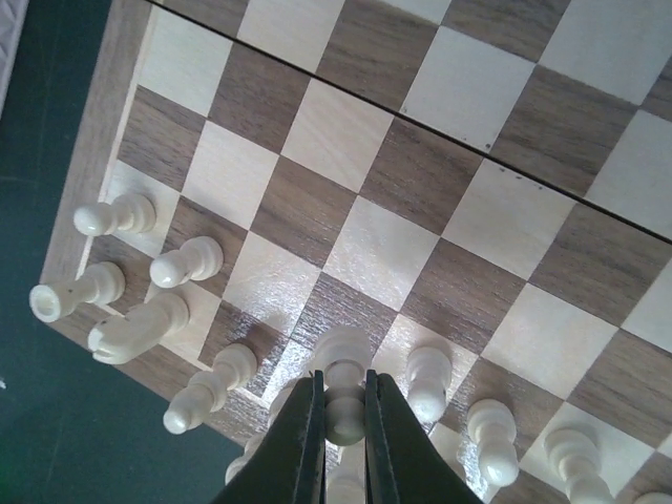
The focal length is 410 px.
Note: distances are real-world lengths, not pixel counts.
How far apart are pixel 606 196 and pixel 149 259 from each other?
16.1cm

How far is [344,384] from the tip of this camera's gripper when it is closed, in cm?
0.7

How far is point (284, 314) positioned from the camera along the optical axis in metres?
0.153

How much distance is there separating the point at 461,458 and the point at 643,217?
0.099m

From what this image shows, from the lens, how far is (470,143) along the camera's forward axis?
0.126 m

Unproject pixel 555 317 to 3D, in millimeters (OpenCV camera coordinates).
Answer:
(71, 20, 129)

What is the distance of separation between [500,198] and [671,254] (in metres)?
0.051

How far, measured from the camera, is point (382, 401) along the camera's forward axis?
0.075 metres

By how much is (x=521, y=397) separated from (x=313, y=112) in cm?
11.8

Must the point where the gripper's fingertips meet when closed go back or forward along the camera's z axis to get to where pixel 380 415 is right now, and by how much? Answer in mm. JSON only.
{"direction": "back", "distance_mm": 25}

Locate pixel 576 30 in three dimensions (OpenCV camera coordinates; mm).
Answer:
(69, -62, 114)

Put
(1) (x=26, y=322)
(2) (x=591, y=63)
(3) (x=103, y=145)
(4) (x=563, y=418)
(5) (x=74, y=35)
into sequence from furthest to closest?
1. (1) (x=26, y=322)
2. (5) (x=74, y=35)
3. (3) (x=103, y=145)
4. (4) (x=563, y=418)
5. (2) (x=591, y=63)

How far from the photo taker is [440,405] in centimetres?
11.7

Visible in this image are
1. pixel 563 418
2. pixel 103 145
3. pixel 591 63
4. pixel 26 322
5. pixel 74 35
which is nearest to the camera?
pixel 591 63

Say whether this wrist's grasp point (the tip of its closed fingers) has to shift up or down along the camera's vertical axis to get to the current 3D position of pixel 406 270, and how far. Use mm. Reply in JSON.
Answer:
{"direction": "up", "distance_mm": 28}

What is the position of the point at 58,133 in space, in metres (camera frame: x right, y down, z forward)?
(-0.130, -0.057, 0.193)

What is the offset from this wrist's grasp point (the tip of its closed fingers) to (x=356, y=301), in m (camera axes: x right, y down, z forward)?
(0.006, -0.016, 0.050)

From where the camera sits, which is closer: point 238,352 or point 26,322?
point 238,352

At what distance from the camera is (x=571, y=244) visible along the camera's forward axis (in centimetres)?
12.4

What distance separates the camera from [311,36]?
132mm

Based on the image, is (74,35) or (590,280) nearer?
(590,280)

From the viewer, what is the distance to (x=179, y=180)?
153mm

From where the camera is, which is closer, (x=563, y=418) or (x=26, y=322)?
(x=563, y=418)

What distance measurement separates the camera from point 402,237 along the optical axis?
137mm

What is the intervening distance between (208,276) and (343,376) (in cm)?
7.7

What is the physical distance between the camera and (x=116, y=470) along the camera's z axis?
22.3 centimetres

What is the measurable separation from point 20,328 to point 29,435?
0.215 ft
